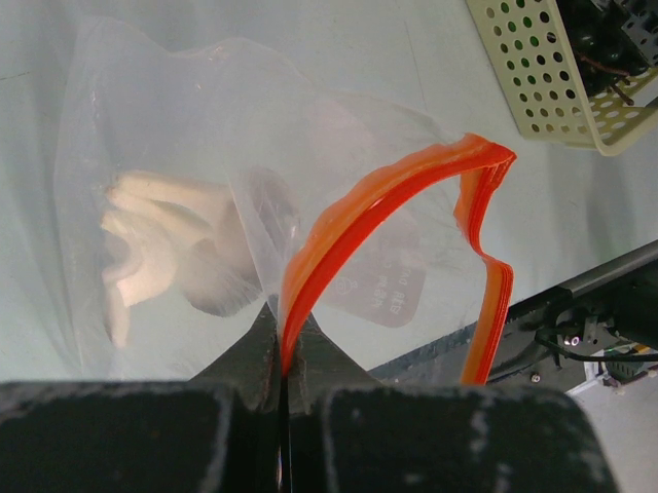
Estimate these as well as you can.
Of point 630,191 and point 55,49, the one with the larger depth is point 630,191.
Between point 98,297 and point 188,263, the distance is 6.9 centimeters.
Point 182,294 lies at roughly 33.0 centimeters from the camera.
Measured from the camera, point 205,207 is 31.8 centimeters away.
